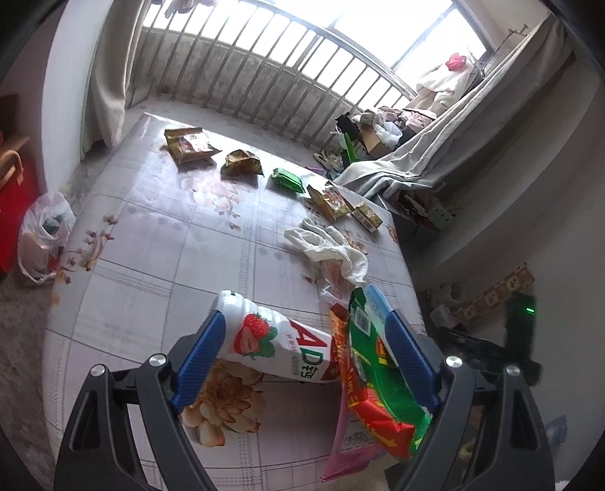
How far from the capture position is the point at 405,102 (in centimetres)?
173.0

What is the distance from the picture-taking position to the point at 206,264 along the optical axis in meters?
0.277

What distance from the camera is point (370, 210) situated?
22.43 inches

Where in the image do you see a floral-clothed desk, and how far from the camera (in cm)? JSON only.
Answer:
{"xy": [151, 246], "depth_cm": 24.5}

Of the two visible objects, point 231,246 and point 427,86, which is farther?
point 427,86

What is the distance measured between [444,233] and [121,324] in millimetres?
1594

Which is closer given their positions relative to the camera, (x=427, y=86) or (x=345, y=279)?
(x=345, y=279)

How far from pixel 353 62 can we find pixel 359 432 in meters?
2.259

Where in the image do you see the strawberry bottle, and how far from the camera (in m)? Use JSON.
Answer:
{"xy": [272, 340], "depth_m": 0.196}

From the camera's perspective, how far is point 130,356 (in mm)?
164

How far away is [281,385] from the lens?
0.762ft

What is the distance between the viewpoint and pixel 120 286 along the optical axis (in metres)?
0.195

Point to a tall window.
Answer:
[340, 27]

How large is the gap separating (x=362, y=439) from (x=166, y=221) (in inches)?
14.43

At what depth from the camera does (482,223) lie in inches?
42.79

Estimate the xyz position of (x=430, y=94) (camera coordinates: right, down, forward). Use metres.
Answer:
(1.095, -1.366, 1.407)

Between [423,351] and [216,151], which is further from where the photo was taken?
[216,151]

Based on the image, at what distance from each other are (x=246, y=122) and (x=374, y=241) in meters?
1.819

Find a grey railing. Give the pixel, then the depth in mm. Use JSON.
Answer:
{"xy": [264, 83], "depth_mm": 1560}

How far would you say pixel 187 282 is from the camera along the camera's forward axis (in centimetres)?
24.8

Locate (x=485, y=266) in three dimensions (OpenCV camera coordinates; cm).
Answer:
(146.7, 10.4, 143.0)
